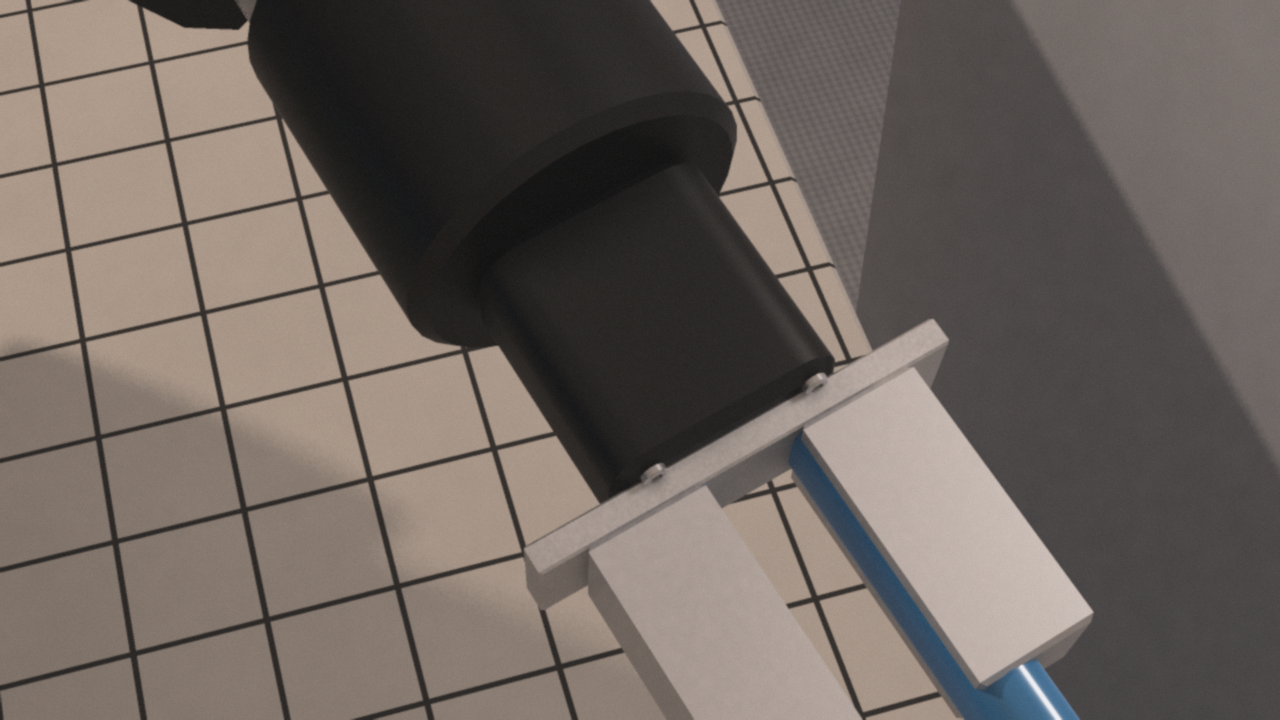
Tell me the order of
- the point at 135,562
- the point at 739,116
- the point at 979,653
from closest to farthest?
the point at 979,653 → the point at 135,562 → the point at 739,116

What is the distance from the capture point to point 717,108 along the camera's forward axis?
36.9cm

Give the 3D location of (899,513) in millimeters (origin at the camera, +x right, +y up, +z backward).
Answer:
(45, -27, -344)

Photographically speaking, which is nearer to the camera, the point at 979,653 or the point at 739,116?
the point at 979,653

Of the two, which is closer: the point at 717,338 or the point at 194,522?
the point at 717,338

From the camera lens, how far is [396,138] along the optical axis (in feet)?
1.169

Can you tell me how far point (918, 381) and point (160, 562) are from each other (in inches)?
11.78

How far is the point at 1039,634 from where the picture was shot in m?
0.335

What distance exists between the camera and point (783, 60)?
6.568 feet

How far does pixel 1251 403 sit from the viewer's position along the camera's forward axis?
2.843 feet

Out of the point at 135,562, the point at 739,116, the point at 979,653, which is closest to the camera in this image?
the point at 979,653

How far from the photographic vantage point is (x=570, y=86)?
0.349 m

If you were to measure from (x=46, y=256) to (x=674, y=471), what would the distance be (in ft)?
1.191

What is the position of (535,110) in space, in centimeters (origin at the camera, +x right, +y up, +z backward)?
(-1.8, 4.4, -34.7)

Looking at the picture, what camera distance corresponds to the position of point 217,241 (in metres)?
0.648

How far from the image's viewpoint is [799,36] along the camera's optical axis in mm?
2022

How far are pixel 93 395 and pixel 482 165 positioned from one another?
0.305 m

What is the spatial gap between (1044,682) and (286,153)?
40.6 centimetres

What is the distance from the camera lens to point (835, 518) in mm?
355

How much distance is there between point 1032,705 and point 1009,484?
2.914 ft

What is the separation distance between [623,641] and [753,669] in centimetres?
3.0

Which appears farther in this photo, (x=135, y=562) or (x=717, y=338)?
(x=135, y=562)

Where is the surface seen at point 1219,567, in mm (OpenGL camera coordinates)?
(276, -99, -939)
